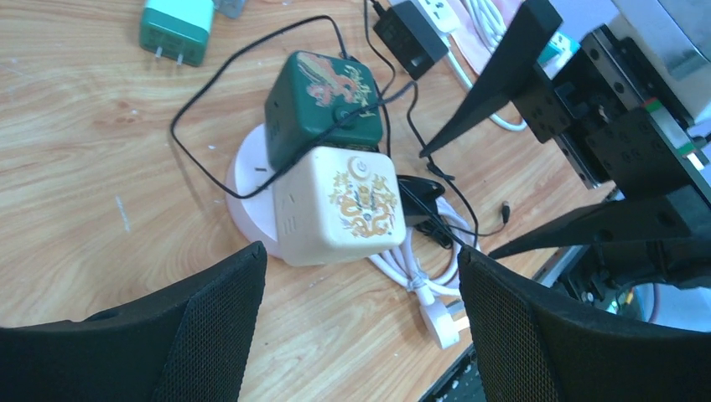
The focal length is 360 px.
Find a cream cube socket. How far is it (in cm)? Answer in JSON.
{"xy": [336, 193], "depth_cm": 18.7}
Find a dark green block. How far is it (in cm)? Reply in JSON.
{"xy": [324, 87], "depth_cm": 20.6}
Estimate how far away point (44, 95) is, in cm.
20.9
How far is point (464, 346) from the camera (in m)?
0.314
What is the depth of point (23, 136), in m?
0.198
